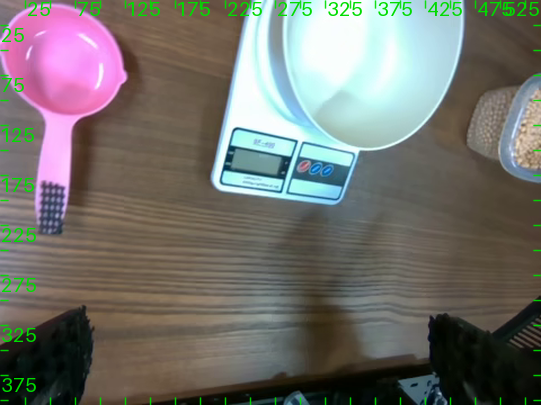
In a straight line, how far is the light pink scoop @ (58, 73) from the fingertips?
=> 0.273 m.
